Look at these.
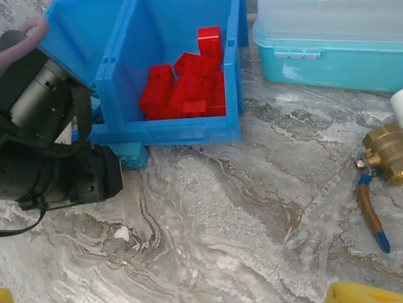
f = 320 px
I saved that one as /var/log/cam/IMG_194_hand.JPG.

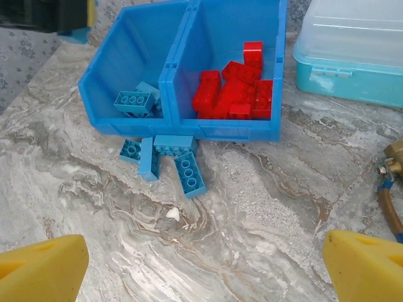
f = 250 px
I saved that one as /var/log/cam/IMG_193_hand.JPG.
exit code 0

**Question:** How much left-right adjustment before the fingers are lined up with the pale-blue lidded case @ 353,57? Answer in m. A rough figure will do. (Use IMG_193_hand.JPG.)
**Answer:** Right by 0.20 m.

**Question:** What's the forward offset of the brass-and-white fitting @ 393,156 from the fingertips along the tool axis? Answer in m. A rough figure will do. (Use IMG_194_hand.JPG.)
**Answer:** 0.22 m.

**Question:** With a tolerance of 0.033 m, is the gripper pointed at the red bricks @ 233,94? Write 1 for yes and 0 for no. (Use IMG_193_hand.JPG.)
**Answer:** 0

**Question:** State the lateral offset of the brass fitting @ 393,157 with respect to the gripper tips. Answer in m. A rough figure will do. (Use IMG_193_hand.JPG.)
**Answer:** Right by 0.23 m.

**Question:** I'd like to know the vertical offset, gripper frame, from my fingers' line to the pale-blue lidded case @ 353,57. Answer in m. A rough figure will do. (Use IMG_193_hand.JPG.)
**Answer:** Up by 0.05 m.

